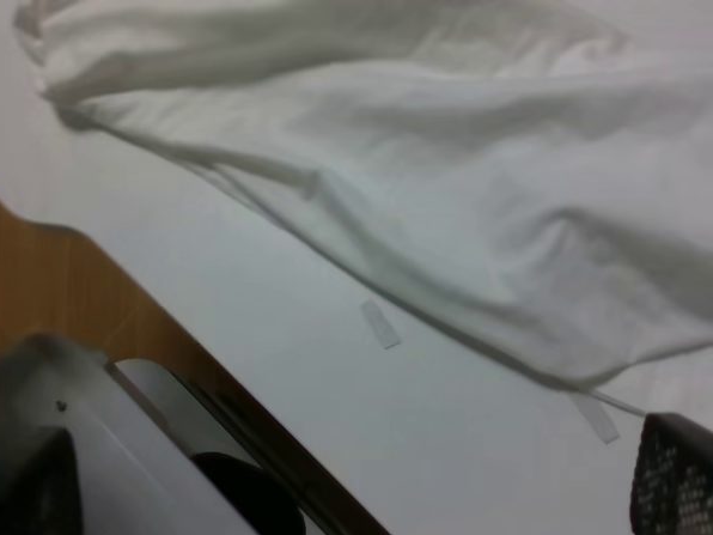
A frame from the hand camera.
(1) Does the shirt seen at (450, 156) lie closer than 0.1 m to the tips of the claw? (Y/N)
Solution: N
